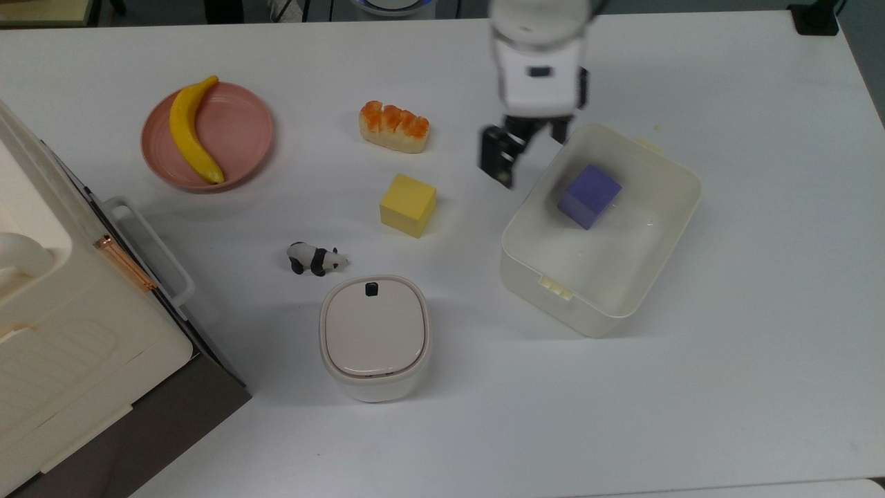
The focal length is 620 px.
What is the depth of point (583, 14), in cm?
52.5
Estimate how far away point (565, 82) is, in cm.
53.3
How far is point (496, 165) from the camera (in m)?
0.657
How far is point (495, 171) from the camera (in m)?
0.666
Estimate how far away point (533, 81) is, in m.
0.536
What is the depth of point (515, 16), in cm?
51.9
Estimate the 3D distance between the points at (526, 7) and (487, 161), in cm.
20.2
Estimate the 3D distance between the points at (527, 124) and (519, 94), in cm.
11.7
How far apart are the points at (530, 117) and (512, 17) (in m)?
0.122
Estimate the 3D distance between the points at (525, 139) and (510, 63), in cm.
13.0
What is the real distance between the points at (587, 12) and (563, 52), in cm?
3.8
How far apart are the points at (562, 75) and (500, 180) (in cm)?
19.1
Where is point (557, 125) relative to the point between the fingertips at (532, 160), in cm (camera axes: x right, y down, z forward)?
2.9, -4.0, -1.0
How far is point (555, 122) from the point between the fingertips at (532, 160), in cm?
5.1
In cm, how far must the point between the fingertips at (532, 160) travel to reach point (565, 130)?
5.2
